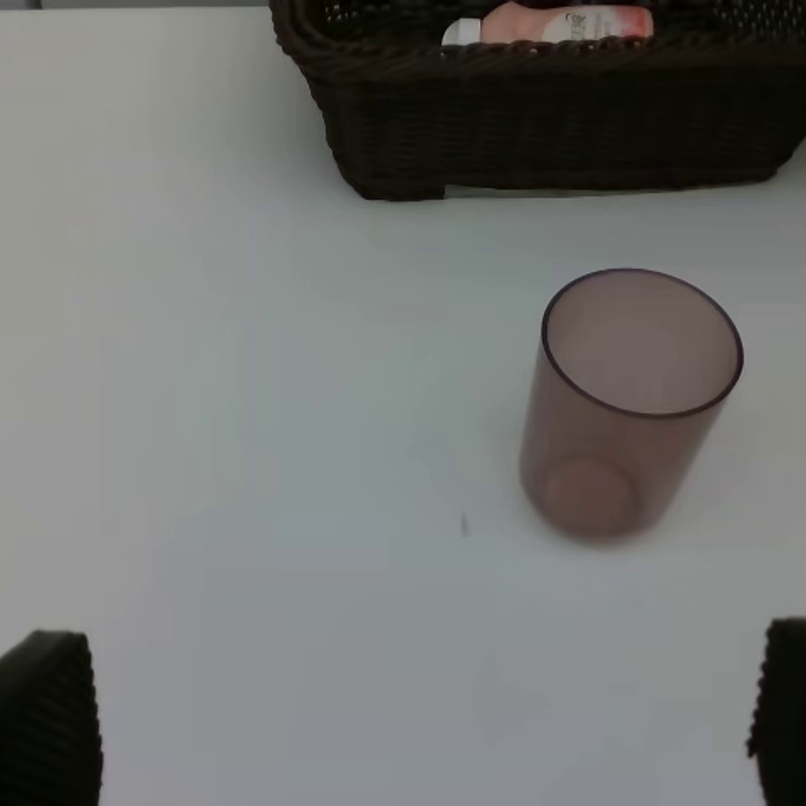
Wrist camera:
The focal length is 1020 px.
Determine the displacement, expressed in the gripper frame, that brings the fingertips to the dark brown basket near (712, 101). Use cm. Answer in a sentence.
Seen from the gripper's frame, the fingertips reach the dark brown basket near (712, 101) by moving 14.8 centimetres to the right, 1.9 centimetres up and 40.2 centimetres forward.
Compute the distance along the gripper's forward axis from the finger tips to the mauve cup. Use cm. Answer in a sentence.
Moving straight along its axis, the tool tip reaches the level of the mauve cup after 26.3 centimetres.
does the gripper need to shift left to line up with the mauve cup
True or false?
false
